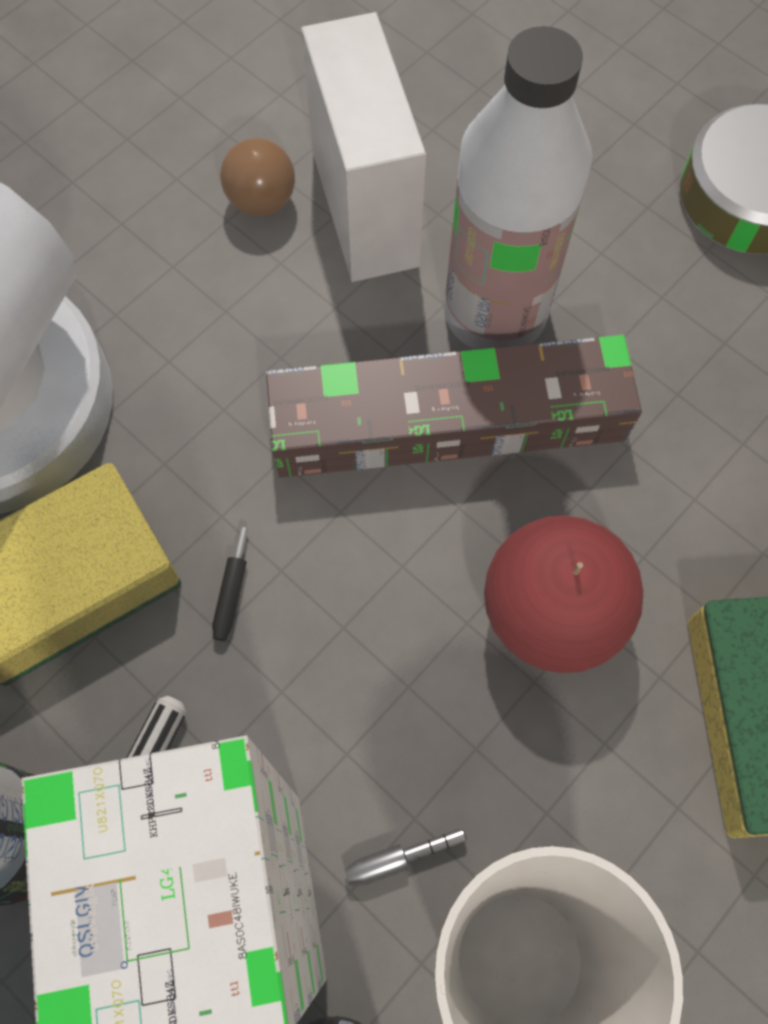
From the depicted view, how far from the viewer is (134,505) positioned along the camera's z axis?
1.619ft

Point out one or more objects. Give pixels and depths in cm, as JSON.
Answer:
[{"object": "plug", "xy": [398, 858], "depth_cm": 45.6}, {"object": "ball", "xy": [257, 177], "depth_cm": 55.9}]

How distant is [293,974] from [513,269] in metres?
0.327

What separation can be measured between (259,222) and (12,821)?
36.0 cm

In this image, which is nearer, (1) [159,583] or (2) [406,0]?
(1) [159,583]

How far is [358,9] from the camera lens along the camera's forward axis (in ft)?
2.143

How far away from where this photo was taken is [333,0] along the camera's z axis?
65.6 cm

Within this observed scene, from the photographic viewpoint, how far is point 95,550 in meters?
0.484

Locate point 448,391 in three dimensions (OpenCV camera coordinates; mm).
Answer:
(33, -61, 513)

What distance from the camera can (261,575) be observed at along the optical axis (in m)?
0.516

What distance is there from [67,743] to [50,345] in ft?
0.665

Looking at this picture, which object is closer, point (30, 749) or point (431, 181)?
point (30, 749)

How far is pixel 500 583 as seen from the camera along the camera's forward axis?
45.9 centimetres

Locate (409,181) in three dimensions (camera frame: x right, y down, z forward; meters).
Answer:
(0.013, -0.167, 0.509)

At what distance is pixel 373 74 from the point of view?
1.675ft

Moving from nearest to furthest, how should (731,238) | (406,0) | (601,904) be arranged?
(601,904)
(731,238)
(406,0)

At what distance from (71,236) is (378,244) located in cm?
18.5

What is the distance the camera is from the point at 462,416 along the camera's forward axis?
50.8 cm
